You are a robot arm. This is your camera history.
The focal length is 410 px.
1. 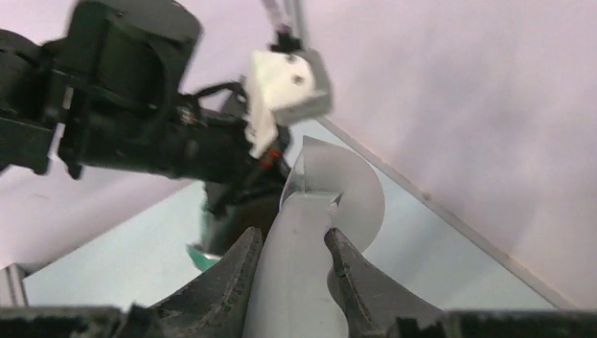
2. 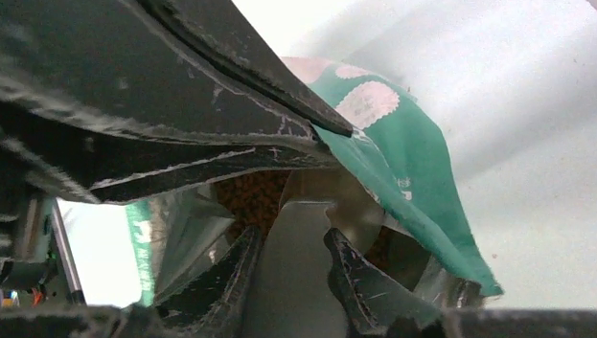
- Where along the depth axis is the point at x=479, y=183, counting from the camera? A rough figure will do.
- 440 mm
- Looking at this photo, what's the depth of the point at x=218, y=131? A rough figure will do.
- 86 mm
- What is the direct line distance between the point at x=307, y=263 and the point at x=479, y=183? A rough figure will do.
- 366 mm
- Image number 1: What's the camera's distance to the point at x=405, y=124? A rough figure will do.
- 759 mm
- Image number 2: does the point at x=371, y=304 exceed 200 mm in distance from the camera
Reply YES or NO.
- NO
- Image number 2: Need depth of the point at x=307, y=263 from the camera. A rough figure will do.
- 128 mm
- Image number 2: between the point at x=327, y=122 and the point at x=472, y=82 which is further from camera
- the point at x=472, y=82
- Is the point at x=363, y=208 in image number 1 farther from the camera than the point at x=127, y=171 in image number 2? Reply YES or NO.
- YES
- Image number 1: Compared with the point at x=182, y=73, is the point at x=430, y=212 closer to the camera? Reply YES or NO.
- NO
